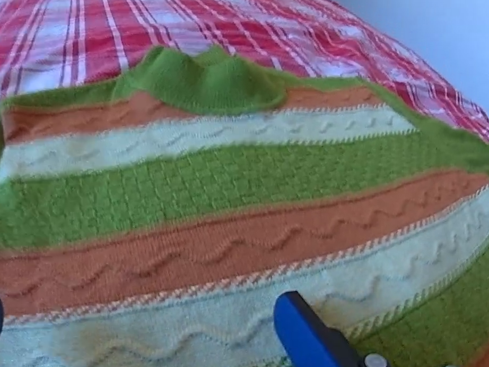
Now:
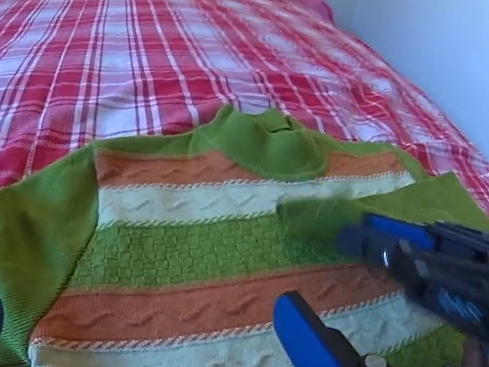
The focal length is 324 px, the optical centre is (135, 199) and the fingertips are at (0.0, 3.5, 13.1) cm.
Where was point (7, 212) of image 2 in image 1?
out of view
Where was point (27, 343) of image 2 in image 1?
out of view
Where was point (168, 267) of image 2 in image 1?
[65, 223]
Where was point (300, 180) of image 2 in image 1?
[247, 113]
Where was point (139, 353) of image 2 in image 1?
[15, 332]
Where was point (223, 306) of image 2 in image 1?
[128, 266]
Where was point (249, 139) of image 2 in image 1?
[180, 75]
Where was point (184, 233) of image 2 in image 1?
[90, 182]
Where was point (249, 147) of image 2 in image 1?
[179, 83]
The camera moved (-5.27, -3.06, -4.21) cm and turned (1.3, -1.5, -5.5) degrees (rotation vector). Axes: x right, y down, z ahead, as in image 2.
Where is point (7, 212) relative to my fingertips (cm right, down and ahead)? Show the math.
Same point in image 1: out of view, so can't triangulate
Estimated depth ≈ 21.2 cm
Right of the camera ≈ -8.9 cm
Down from the camera ≈ 0.8 cm
Offset = (right, down, depth) − fingertips = (-8.9, 0.8, 21.2) − (0.0, 3.5, 13.1) = (-8.9, -2.7, 8.1) cm
If I closed now, would that point be between the fingertips? no
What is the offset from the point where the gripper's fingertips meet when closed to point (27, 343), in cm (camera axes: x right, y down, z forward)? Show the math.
Same point in image 1: out of view, so can't triangulate
Estimated depth ≈ 15.2 cm
Right of the camera ≈ -5.7 cm
Down from the camera ≈ 7.5 cm
Offset = (right, down, depth) − fingertips = (-5.7, 7.5, 15.2) − (0.0, 3.5, 13.1) = (-5.7, 4.0, 2.1) cm
If I closed now, would that point be between the fingertips? no
